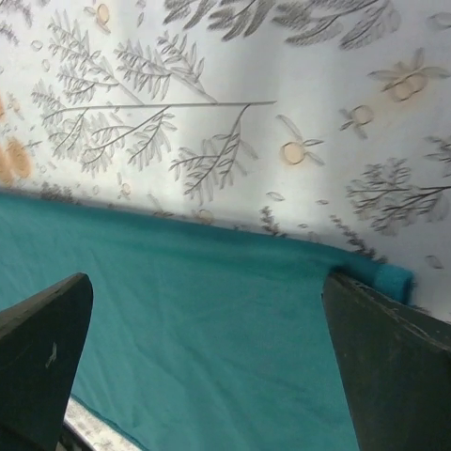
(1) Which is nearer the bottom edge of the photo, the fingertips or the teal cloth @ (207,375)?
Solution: the teal cloth @ (207,375)
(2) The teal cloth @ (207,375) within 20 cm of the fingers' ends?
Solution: yep
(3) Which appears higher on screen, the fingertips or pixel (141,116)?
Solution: pixel (141,116)
